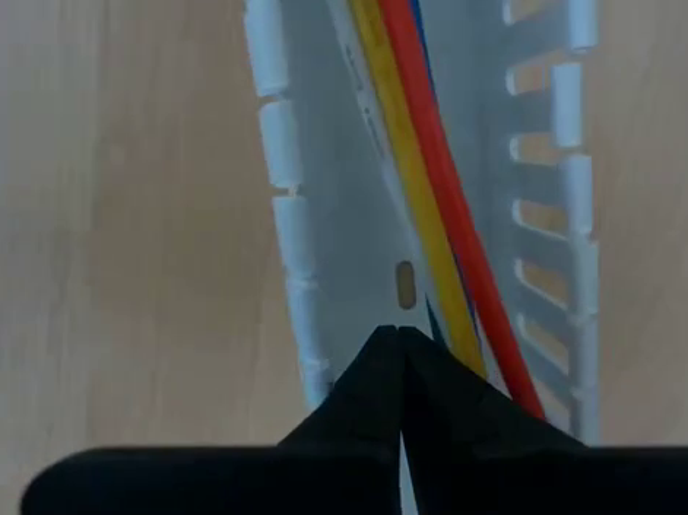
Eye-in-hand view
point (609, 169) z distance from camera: 11.7 centimetres
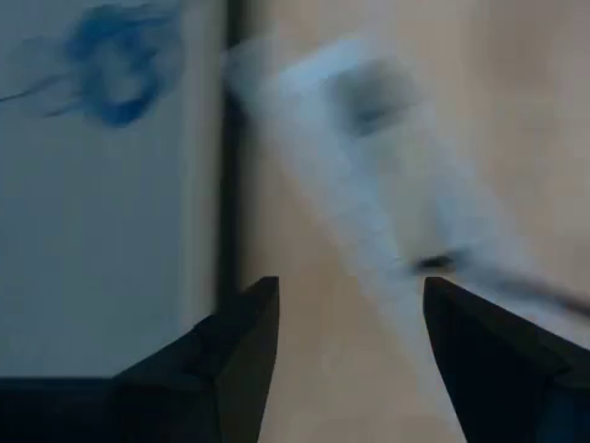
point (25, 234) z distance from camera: 25.5 centimetres
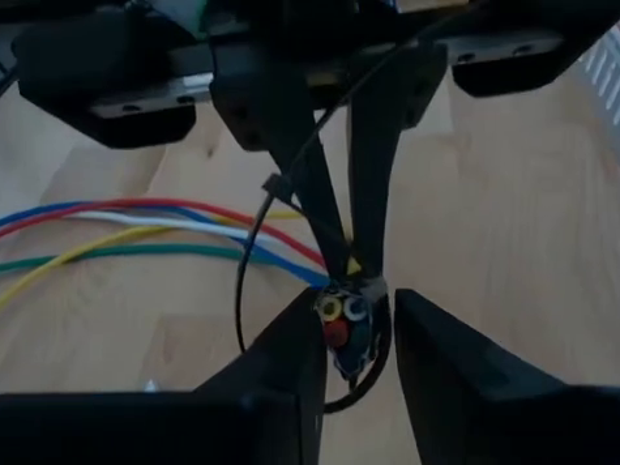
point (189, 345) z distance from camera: 23.0 centimetres
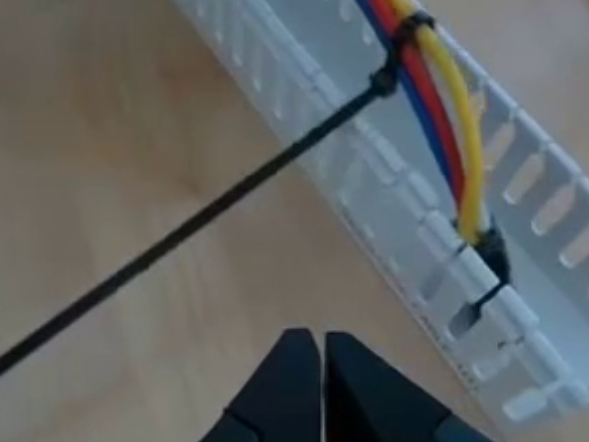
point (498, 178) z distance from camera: 25.2 centimetres
